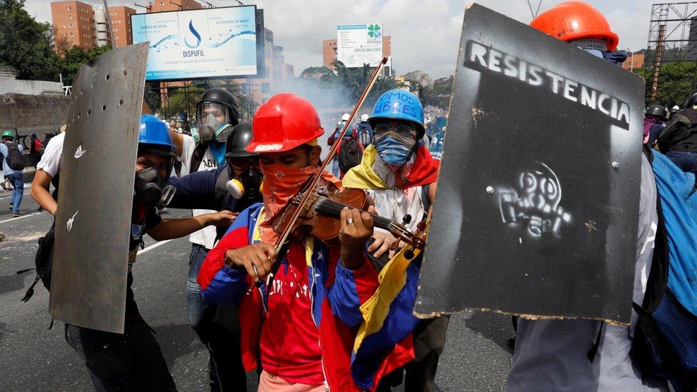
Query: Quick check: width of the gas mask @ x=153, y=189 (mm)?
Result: 147 mm
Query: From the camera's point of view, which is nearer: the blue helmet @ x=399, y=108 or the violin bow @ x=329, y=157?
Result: The violin bow
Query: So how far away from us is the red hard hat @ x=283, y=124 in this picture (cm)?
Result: 175.7 cm
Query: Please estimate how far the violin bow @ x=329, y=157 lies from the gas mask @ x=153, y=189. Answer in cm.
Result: 62.2 cm
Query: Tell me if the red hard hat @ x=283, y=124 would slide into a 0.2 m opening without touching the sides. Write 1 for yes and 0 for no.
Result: 0
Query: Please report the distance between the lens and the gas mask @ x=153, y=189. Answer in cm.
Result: 192.0 cm
